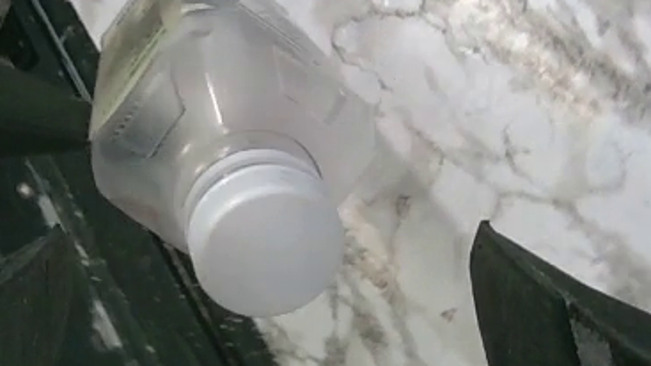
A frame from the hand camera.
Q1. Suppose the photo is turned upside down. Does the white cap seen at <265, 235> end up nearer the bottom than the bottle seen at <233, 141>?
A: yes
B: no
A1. B

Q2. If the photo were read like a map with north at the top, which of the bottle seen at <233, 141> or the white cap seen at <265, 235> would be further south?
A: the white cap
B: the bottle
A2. A

